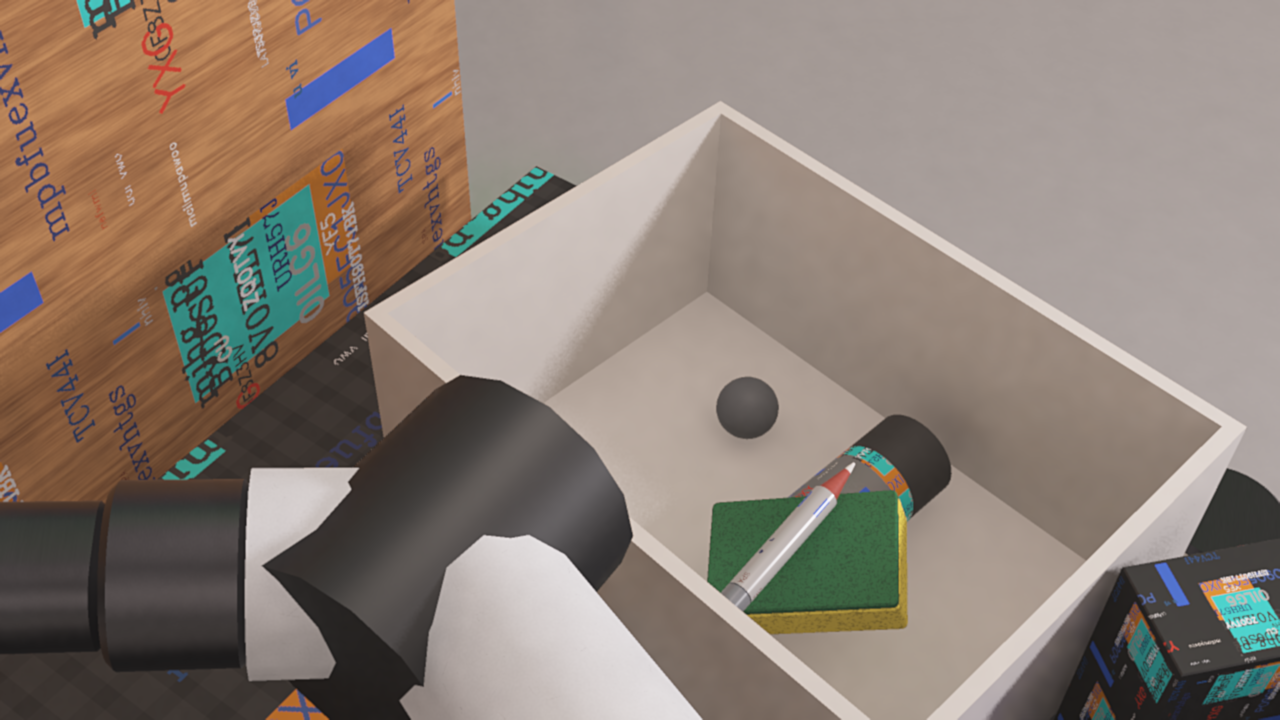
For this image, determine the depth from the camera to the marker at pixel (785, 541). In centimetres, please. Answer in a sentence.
That's 81.0 cm.
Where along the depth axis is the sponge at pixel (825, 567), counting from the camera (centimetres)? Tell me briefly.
82.1 cm or so.
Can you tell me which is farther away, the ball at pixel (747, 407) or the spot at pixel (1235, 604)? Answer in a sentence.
The ball at pixel (747, 407), it's more distant.
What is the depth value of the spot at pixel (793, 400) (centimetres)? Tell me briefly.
Close to 103.9 cm.
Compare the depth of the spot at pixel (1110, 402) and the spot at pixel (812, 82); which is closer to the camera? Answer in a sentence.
That would be the spot at pixel (1110, 402).
